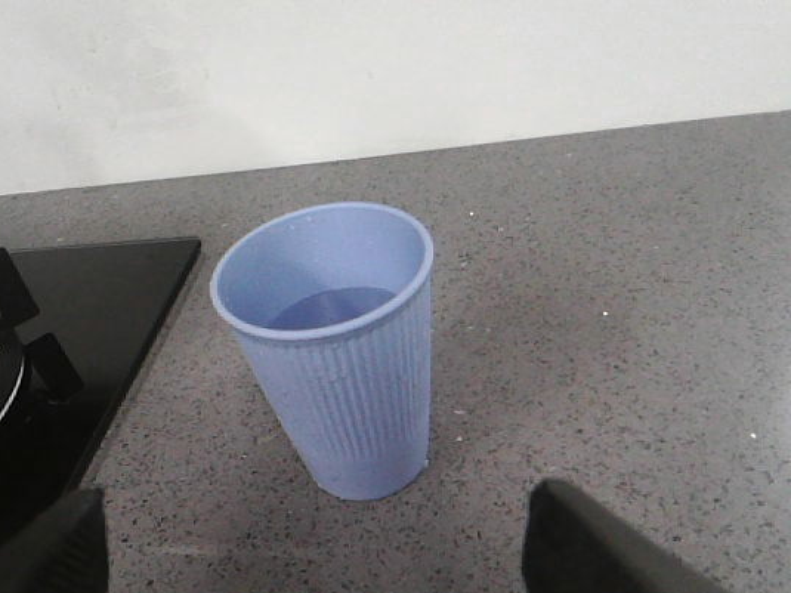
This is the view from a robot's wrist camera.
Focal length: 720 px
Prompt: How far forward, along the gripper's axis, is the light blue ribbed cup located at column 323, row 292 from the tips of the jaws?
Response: Roughly 0.200 metres.

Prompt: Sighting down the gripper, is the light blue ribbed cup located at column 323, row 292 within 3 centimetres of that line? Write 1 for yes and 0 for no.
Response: 1

